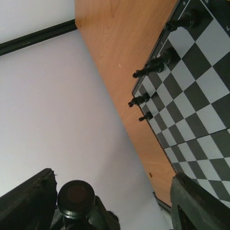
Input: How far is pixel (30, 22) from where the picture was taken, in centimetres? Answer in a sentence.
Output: The range from the camera to pixel (30, 22) is 64.9 centimetres.
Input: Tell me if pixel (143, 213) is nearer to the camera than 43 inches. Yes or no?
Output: Yes
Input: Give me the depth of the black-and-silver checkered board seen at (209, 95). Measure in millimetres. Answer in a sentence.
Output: In camera coordinates, the black-and-silver checkered board seen at (209, 95) has a depth of 210 millimetres.
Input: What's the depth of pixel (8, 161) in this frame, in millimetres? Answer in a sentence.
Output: Pixel (8, 161) has a depth from the camera of 645 millimetres.
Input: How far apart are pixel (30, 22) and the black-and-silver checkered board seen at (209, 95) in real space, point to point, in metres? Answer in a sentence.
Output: In the real scene, pixel (30, 22) and the black-and-silver checkered board seen at (209, 95) are separated by 0.668 metres, point to point.
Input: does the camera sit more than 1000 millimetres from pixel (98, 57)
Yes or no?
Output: No
